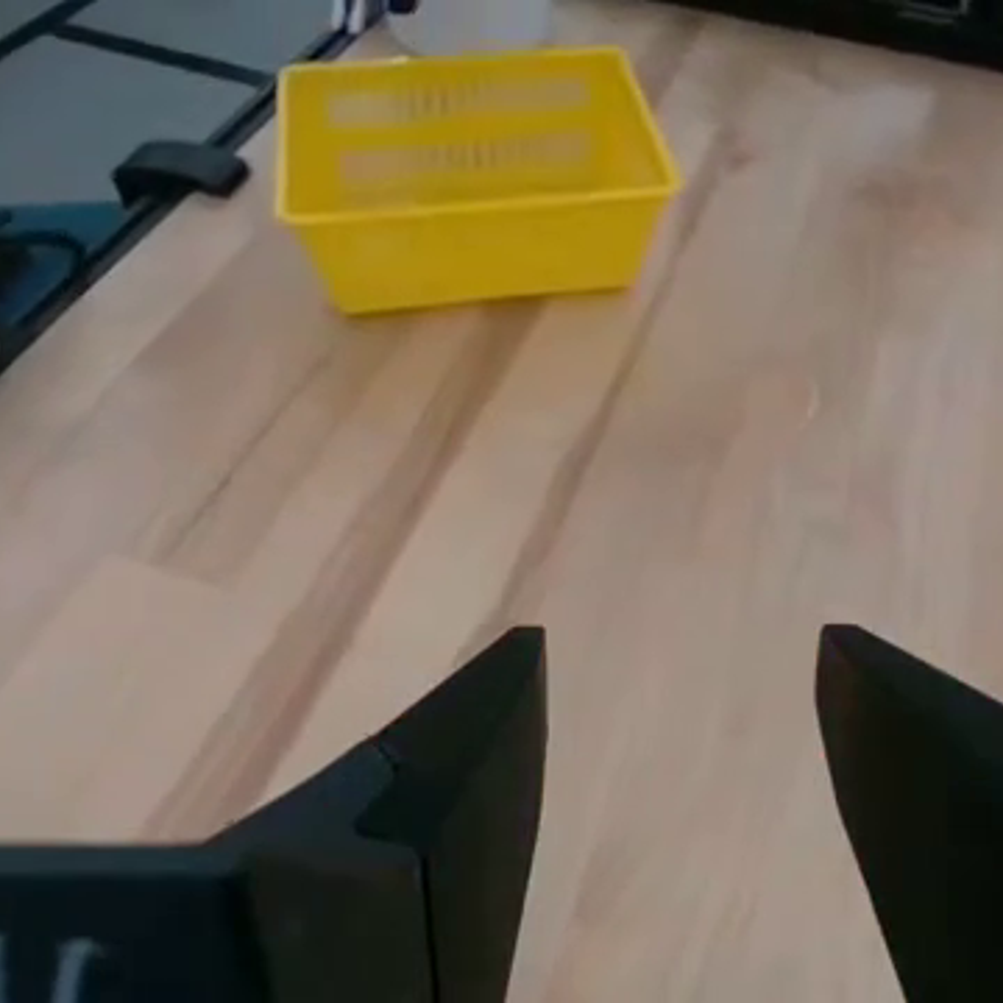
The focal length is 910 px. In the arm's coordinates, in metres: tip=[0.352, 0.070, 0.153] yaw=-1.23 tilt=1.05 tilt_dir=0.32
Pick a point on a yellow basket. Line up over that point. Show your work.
Yellow basket: at (494, 179)
Spot straight below the gripper: (614, 977)
Offset right in the picture: about -0.053 m
Offset up in the picture: about 0.344 m
Picture right, in the arm's axes = (cos(yaw), sin(yaw)) = (cos(-1.23), sin(-1.23)) = (0.334, -0.942)
Picture up, in the arm's axes = (-sin(yaw), cos(yaw)) = (0.942, 0.334)
Move = offset right * picture right + offset up * picture up = -0.053 * (0.334, -0.942) + 0.344 * (0.942, 0.334) = (0.306, 0.165) m
New position = tip + move = (0.352, 0.070) + (0.306, 0.165) = (0.658, 0.235) m
Distance to move = sqrt(0.306^2 + 0.165^2) = 0.348 m
Lined up before moving (within 0.02 m)? 0.348 >= 0.02, so no
